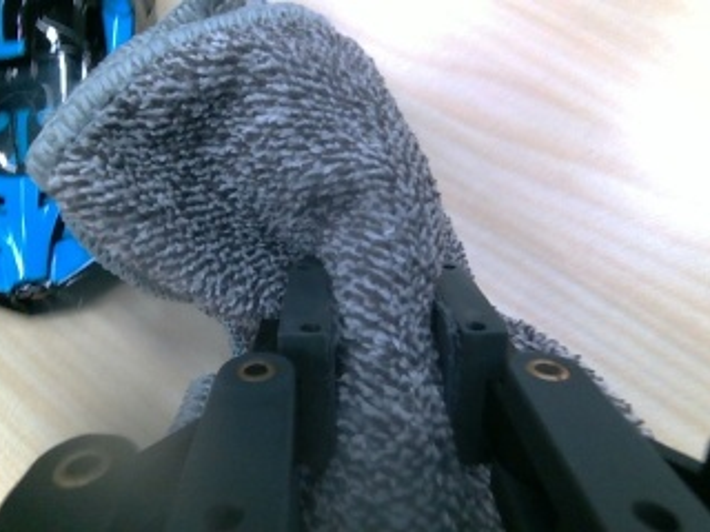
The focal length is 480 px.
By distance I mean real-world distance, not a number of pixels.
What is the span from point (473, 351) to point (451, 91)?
4.50 inches

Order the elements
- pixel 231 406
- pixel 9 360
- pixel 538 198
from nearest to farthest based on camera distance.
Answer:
pixel 231 406 < pixel 9 360 < pixel 538 198

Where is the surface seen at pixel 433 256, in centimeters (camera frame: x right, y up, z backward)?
(1.4, 0.2, -8.9)

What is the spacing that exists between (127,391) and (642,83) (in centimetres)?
18.7

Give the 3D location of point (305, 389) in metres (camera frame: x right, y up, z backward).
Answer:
(-0.008, -0.018, -0.072)

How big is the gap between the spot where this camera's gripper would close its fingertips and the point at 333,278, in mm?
29

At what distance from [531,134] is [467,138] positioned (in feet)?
0.069

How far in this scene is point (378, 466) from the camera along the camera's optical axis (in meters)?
0.073

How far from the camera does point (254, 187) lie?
0.087 m

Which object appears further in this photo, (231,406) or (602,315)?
(602,315)

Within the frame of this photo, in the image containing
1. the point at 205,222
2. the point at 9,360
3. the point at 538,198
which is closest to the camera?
the point at 205,222

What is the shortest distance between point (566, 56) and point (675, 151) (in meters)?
0.048

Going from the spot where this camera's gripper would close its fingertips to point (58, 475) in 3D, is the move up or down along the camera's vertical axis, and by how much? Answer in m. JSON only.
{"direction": "down", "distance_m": 0.017}

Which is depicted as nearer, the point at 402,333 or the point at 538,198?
the point at 402,333

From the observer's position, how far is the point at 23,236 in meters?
0.114

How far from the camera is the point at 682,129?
6.30 inches

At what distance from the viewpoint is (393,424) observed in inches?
2.93

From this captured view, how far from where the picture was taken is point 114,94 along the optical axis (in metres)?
0.077

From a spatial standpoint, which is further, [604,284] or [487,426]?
[604,284]

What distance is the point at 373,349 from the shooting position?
3.11 inches

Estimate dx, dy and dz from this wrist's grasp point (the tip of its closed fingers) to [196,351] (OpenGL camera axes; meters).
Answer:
(-0.045, -0.016, -0.012)

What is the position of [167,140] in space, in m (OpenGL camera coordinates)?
(-0.033, 0.022, -0.082)

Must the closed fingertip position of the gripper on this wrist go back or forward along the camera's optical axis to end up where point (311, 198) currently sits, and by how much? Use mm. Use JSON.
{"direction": "back", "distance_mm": 26}

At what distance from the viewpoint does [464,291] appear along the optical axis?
0.085 m

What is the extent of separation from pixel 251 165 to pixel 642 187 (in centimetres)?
12.4

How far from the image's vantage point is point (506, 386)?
0.069 m
